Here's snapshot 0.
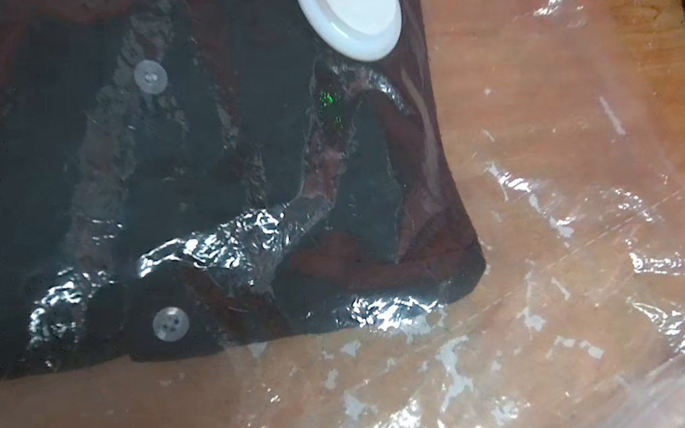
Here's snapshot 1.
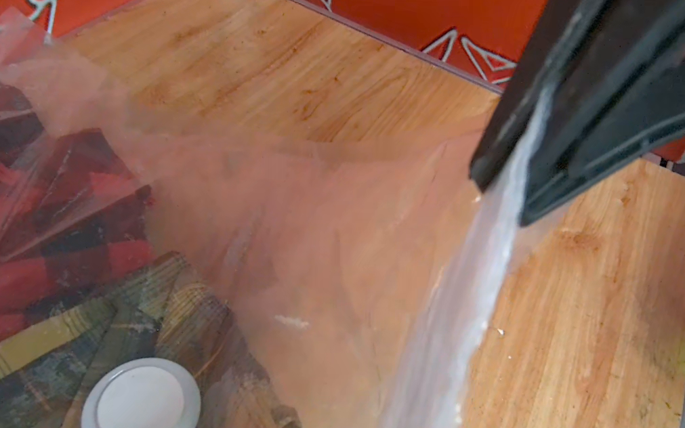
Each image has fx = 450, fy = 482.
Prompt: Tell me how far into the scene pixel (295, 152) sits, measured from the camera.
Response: Pixel (295, 152) appears at a camera distance of 46.1 cm.

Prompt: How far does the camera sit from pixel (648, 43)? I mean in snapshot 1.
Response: Pixel (648, 43) sits 7.2 cm from the camera.

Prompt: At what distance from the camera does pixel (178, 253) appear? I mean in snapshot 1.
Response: From the lens, pixel (178, 253) is about 35.0 cm away.

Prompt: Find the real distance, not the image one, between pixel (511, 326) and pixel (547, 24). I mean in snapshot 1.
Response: As the crow flies, pixel (511, 326) to pixel (547, 24) is 31.7 cm.

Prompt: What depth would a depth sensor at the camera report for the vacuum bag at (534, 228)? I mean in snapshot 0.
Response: Relative to the camera, the vacuum bag at (534, 228) sits at a depth of 24.4 cm.

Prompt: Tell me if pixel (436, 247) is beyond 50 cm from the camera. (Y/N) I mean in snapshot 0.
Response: N

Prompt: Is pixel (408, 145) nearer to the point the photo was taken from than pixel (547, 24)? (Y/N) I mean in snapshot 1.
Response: N

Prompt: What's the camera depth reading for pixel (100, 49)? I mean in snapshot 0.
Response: The image puts pixel (100, 49) at a depth of 15.2 cm.

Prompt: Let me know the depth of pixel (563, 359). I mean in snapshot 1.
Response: Looking through the camera, pixel (563, 359) is about 33.9 cm away.

